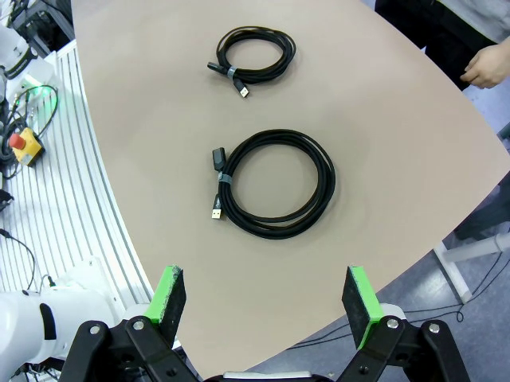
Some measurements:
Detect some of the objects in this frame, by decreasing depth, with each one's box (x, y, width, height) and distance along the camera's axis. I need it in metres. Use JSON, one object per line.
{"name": "yellow emergency stop button", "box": [9, 127, 34, 39], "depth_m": 0.596}
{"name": "coiled black USB cable", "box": [207, 26, 89, 71], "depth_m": 0.431}
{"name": "coiled black USB cable", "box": [212, 130, 123, 110], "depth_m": 0.356}

